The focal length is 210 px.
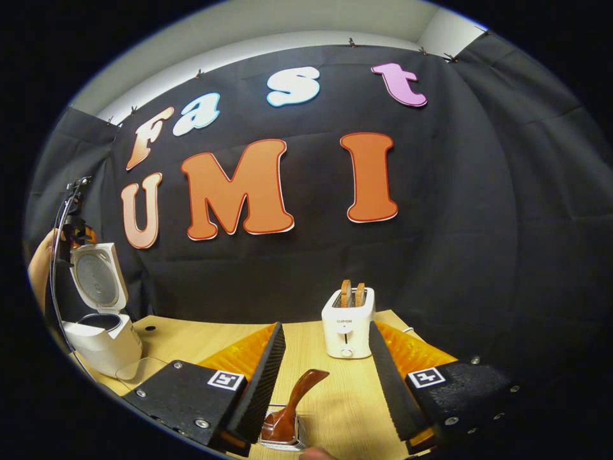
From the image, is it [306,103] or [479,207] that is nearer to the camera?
[479,207]

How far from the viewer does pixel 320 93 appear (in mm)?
537

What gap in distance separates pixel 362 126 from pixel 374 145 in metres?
0.083

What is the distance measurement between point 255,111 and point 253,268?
58.6 cm

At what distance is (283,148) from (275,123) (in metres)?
0.110

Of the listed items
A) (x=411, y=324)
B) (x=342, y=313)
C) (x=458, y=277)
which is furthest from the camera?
(x=411, y=324)

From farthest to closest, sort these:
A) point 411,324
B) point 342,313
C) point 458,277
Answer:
point 411,324 > point 458,277 > point 342,313

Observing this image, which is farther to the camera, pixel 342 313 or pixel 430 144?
pixel 430 144

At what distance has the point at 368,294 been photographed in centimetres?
50.3

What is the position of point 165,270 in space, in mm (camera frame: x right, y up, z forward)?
(-548, -170, 638)

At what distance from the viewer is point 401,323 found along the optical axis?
534 millimetres

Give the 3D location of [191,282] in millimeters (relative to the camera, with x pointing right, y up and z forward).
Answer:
(-420, -209, 637)

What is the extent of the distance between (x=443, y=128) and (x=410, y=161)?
22.4 centimetres

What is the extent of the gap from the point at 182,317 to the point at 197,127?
2.797 ft

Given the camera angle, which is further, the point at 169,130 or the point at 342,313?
the point at 169,130

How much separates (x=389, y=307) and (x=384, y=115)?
74.4cm

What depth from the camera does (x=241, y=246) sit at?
1.979 ft

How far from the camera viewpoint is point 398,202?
1.849 feet

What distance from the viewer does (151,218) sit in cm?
61.6

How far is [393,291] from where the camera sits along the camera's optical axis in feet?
2.021

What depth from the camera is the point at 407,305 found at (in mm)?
605

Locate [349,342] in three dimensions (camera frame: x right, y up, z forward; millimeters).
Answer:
(96, -298, 404)

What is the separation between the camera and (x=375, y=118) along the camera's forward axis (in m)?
0.537
